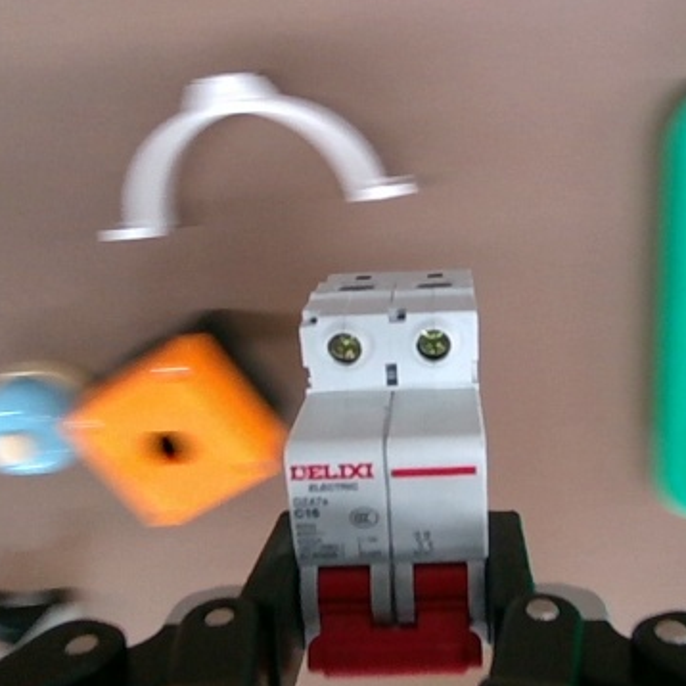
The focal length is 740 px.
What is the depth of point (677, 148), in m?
0.361
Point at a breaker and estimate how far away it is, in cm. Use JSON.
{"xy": [386, 453], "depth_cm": 13.6}
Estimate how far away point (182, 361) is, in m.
0.369
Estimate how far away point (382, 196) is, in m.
0.381
